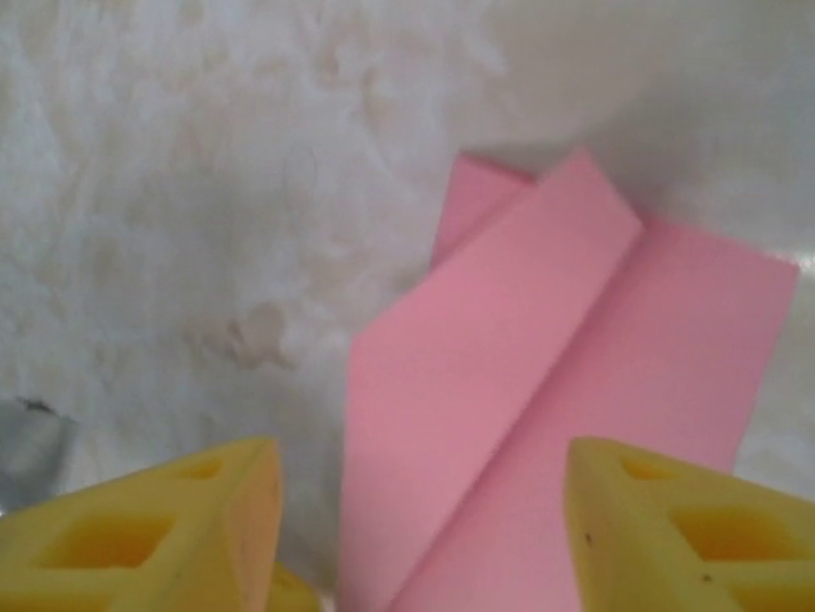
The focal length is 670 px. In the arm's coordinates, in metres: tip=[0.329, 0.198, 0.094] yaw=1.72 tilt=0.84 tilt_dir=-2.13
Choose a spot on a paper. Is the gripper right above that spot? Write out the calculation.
Paper: pixel (554, 380)
Where the gripper would land: (655, 377)
Gap right in the picture ≈ -0.028 m
Gap up in the picture ≈ -0.004 m
Picture right, in the arm's axes = (cos(yaw), sin(yaw)) = (cos(1.72), sin(1.72)) = (-0.149, 0.989)
Picture up, in the arm's axes = (-sin(yaw), cos(yaw)) = (-0.989, -0.149)
Move = gap right × picture right + gap up × picture up = -0.028 × (-0.149, 0.989) + (-0.004) × (-0.989, -0.149) = (0.008, -0.027) m
Target = tip + move = (0.329, 0.198) + (0.008, -0.027) = (0.337, 0.171) m
Distance to move = √(0.008² + (-0.027)²) = 0.028 m
Lined up (within 0.02 m)? 0.028 ≥ 0.02, so no
